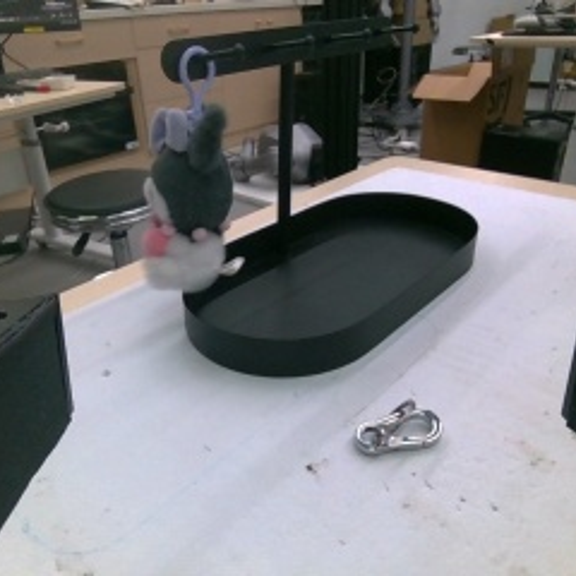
The overall length of the silver carabiner works out to 4.6 centimeters.
From where the picture was taken, the small grey plush keychain is about 34.3 centimeters away.
From the camera's viewpoint, the farther of the black oval tray and the silver carabiner is the black oval tray.
The width of the silver carabiner is 2.3 centimeters.
